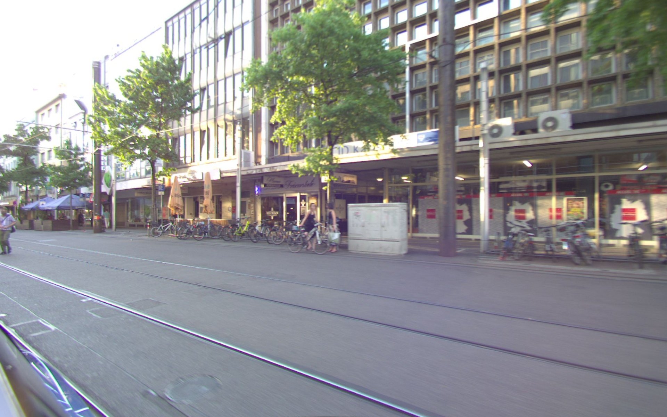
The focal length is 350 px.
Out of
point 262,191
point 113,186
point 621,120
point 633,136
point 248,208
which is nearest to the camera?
point 633,136

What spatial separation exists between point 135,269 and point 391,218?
7.65 metres

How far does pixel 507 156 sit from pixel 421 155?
3563mm

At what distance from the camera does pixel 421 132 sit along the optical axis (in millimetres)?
13992

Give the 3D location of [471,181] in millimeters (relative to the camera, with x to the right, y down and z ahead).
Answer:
(5944, -1052, 14422)

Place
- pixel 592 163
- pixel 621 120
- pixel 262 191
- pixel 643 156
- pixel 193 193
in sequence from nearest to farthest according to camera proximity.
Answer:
pixel 621 120 → pixel 592 163 → pixel 643 156 → pixel 262 191 → pixel 193 193

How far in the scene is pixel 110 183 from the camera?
1150 inches

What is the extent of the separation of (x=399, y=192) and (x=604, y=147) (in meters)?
15.3

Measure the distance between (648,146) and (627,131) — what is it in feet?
9.05

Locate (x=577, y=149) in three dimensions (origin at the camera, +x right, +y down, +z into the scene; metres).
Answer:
(8.81, -1.98, 12.25)

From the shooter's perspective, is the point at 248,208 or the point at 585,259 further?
the point at 248,208

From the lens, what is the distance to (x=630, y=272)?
7412 millimetres

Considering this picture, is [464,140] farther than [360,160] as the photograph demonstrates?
No

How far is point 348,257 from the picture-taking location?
35.7ft

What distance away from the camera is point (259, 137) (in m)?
22.0

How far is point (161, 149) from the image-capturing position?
21.2 meters

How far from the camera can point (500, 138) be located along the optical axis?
11.6 meters

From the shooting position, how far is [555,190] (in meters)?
12.7

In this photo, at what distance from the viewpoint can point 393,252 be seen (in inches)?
434

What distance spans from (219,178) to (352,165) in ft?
28.5

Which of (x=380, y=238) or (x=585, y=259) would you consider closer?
(x=585, y=259)

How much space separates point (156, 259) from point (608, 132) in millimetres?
14635

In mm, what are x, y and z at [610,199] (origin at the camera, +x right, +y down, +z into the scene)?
(12107, -327, 14853)
